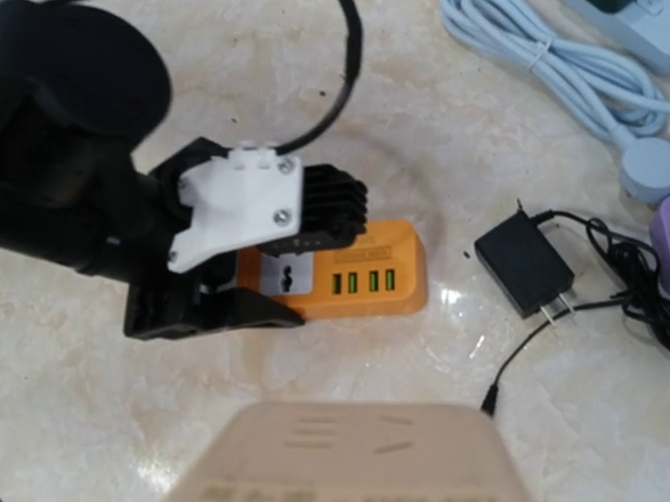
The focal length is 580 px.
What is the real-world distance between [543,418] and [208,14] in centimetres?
42.0

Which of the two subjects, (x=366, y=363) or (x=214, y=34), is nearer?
(x=366, y=363)

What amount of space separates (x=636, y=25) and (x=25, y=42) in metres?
0.341

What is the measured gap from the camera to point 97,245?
0.859ft

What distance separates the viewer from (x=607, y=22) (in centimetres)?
34.9

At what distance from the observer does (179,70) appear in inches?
18.71

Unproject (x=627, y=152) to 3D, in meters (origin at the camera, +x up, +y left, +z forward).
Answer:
(0.055, -0.163, 0.303)

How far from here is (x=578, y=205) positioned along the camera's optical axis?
1.102ft

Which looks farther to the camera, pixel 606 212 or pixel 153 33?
pixel 153 33

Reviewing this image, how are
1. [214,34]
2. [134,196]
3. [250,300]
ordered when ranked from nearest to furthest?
1. [134,196]
2. [250,300]
3. [214,34]

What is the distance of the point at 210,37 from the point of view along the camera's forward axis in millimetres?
477

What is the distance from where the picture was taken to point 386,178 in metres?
0.381

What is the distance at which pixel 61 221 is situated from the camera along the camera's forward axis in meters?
0.247

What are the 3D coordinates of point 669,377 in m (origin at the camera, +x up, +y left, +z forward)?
(-0.069, -0.183, 0.289)

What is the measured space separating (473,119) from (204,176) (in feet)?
0.629

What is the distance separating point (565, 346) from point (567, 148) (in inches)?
4.91

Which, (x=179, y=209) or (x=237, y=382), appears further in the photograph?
(x=237, y=382)

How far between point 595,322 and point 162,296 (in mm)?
236

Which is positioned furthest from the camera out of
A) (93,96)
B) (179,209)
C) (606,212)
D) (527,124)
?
(527,124)

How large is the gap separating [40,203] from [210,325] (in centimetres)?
11.3

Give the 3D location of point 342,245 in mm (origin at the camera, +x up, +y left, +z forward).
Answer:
(2, -4, 257)

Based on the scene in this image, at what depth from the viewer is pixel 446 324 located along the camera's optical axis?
33.7 centimetres

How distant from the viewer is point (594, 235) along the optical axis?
32.7 cm
